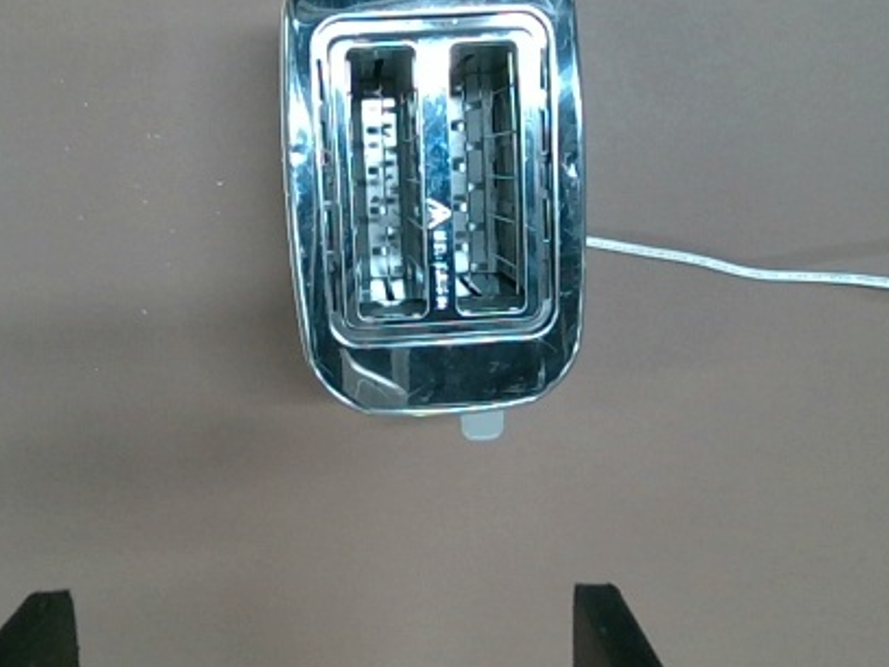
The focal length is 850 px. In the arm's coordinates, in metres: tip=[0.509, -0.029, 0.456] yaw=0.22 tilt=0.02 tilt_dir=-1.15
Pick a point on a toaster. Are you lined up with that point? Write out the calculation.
Toaster: pixel (432, 227)
Spot straight below the gripper: (354, 338)
Gap right in the image: about 0.041 m
Gap up in the image: about 0.056 m
Image right, in the arm's axes = (cos(yaw), sin(yaw)) = (cos(0.22), sin(0.22)) = (0.976, 0.218)
Image up, in the arm's axes = (-sin(yaw), cos(yaw)) = (-0.218, 0.976)
Move = gap right * image right + gap up * image up = 0.041 * (0.976, 0.218) + 0.056 * (-0.218, 0.976) = (0.028, 0.064) m
Target = tip + move = (0.509, -0.029) + (0.028, 0.064) = (0.537, 0.035) m
Distance to move = sqrt(0.028^2 + 0.064^2) = 0.070 m
Lined up (within 0.02 m)? 0.070 >= 0.02, so no
